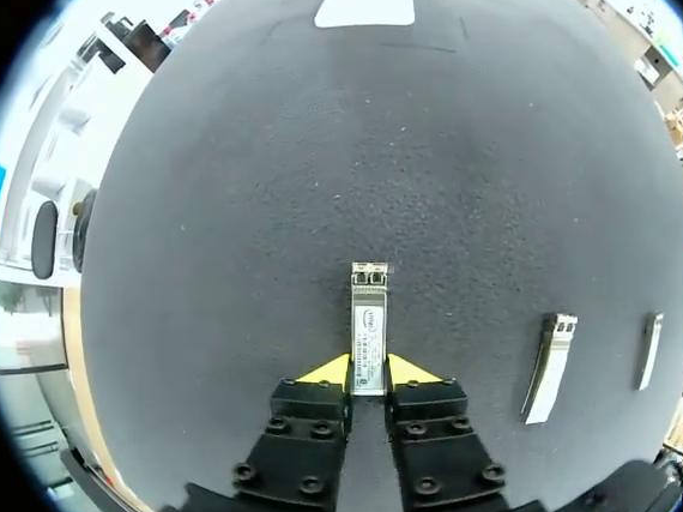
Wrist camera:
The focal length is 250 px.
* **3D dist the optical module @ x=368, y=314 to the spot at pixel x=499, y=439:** 94 millimeters
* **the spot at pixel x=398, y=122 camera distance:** 113 millimeters
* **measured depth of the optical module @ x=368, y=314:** 98 millimeters
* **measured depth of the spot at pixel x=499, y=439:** 80 millimeters
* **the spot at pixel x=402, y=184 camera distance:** 108 millimeters
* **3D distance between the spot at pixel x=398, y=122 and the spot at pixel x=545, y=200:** 86 millimeters
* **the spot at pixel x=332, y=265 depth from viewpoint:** 108 millimeters
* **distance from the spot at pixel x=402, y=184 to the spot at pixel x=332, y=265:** 48 millimeters
